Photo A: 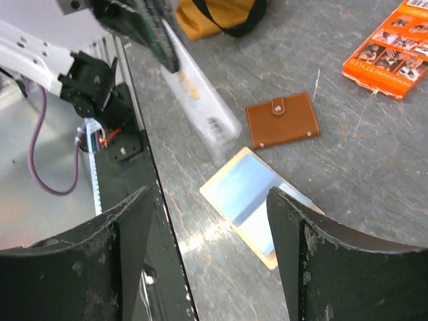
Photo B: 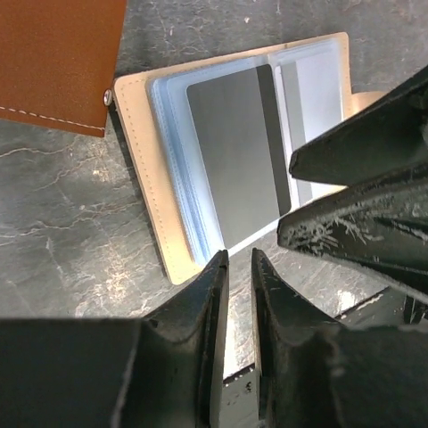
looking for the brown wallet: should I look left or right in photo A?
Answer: right
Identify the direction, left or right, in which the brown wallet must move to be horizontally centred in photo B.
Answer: right
